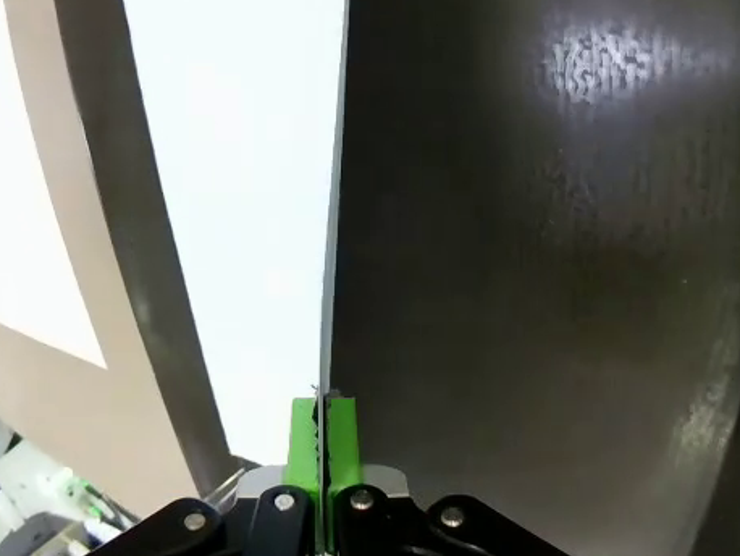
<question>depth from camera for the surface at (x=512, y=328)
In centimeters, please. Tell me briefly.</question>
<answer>Along the camera's viewing axis, the surface at (x=512, y=328) is 19.5 cm out.</answer>
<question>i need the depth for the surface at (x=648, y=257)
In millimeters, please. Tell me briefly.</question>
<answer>The camera is separated from the surface at (x=648, y=257) by 160 mm.</answer>
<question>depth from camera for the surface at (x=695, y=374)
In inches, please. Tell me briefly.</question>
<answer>The surface at (x=695, y=374) sits 6.5 in from the camera.</answer>
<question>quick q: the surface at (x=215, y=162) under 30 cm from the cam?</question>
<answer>yes</answer>
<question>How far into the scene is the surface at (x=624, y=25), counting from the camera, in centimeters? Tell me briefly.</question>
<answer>The surface at (x=624, y=25) sits 13.5 cm from the camera.</answer>
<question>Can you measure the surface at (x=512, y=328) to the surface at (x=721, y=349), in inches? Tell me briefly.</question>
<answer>The 3D distance between the surface at (x=512, y=328) and the surface at (x=721, y=349) comes to 2.8 in.</answer>
